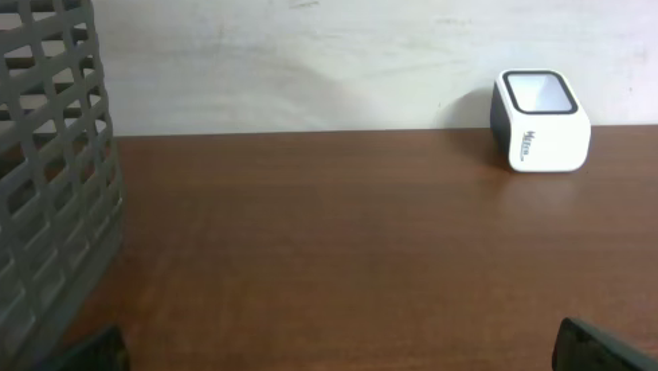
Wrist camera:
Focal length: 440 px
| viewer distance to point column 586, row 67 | 57.9 cm |
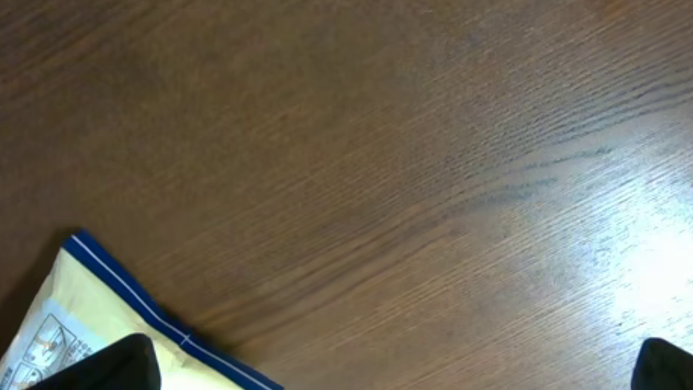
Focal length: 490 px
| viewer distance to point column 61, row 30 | 25.0 cm |
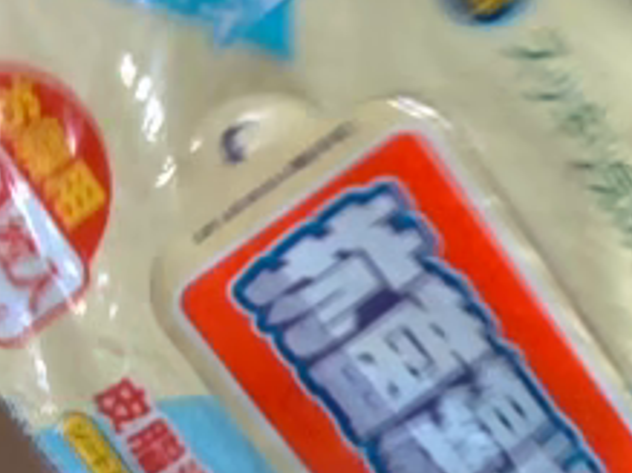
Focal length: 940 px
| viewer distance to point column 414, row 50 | 13.2 cm |
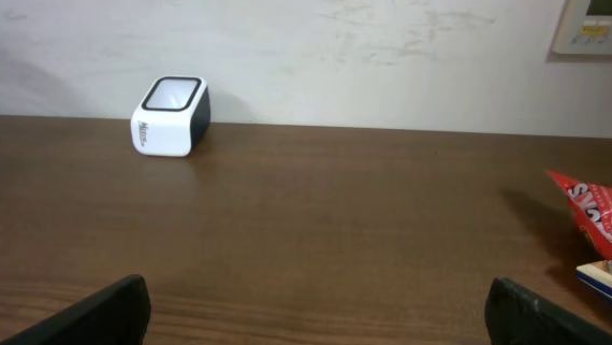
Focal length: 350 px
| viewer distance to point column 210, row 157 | 53.4 cm |
